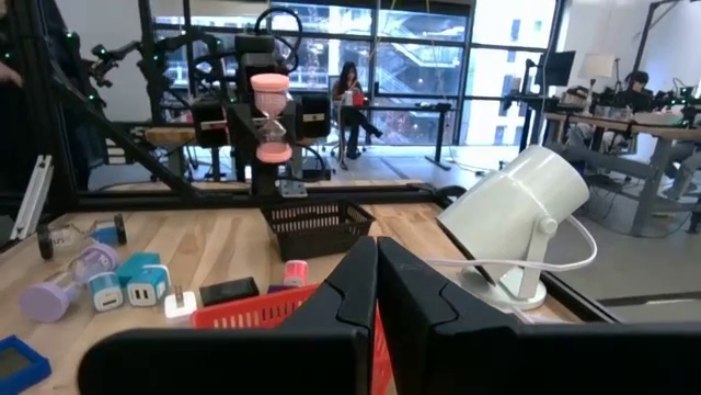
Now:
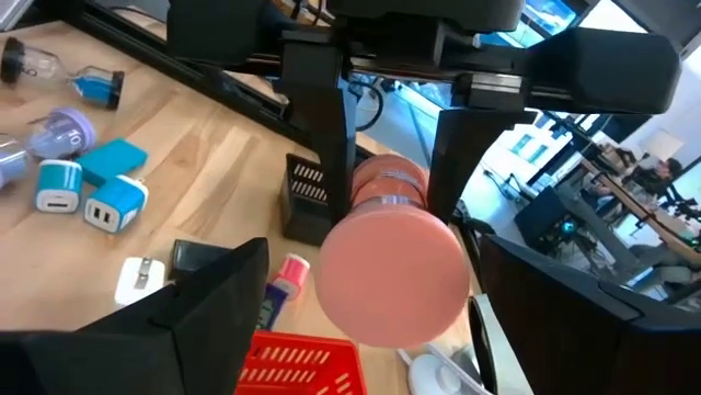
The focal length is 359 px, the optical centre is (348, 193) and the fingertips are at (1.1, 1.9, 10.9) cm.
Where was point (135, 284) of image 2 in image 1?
[176, 307]
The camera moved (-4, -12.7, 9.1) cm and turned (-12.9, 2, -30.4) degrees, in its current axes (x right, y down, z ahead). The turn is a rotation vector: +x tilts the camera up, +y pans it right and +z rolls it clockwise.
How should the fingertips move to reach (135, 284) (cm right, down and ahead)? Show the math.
Match in image 1: (176, 307)
Lens distortion: small
With the camera's turn undone = (176, 307) rotated by (12.9, -2, 30.4) degrees = (150, 123)
Shift in y = 123 - 284 = -161 px
Pixels from centre = 123 - 193 = -70 px
Depth = (focal length * move down - pixels from centre * move ahead) / shift = (359 * (-12.7) - (-70) * 9.1) / (-161) = (-4559.3 - (-637)) / (-161) = -3922.3 / (-161) = 24.4 cm
Right of the camera ≈ -14.7 cm
Down from the camera ≈ 6.2 cm
From the fingertips = (right, down, depth) - fingertips = (-14.7, 6.2, 24.4) - (1.1, 1.9, 10.9) = (-15.8, 4.3, 13.5) cm
Between the fingers? no
